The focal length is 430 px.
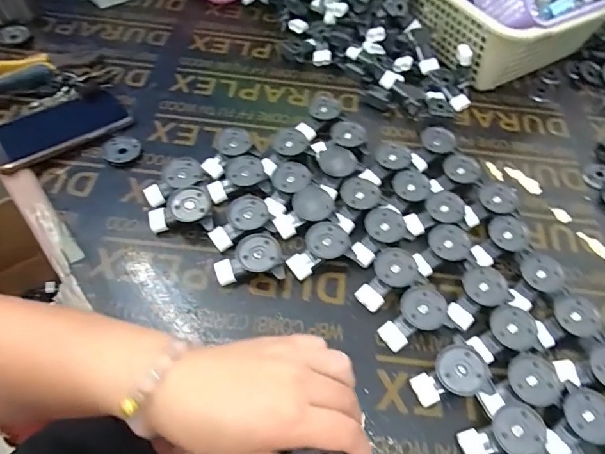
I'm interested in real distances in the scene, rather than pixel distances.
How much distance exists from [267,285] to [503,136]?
389 mm

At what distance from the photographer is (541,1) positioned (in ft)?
1.834

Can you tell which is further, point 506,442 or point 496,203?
point 496,203

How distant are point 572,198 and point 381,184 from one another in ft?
0.798

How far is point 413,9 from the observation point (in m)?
0.631

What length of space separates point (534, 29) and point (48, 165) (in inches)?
23.74

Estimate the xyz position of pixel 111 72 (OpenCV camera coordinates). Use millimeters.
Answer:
(-262, -212, 614)

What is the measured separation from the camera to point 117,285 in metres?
0.425

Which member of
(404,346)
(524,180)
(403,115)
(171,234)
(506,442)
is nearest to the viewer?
(506,442)

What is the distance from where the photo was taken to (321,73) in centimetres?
64.3

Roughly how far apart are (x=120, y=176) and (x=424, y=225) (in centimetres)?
35.6

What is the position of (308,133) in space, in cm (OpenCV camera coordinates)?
(0.8, -11.8, 55.0)

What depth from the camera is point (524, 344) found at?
15.04 inches

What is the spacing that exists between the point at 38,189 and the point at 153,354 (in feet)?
1.085

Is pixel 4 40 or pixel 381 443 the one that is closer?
pixel 381 443

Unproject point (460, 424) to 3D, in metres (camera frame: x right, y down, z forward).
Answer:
(0.140, 0.175, 0.360)

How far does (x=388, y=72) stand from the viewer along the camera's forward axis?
1.949ft

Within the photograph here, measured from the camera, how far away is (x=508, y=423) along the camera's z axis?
1.110 ft

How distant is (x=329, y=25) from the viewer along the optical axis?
63.2 cm

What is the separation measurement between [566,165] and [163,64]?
573mm

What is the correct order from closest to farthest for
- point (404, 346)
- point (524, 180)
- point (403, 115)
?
point (404, 346), point (524, 180), point (403, 115)

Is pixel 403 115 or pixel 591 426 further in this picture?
pixel 403 115

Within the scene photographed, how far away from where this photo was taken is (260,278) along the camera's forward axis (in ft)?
1.436
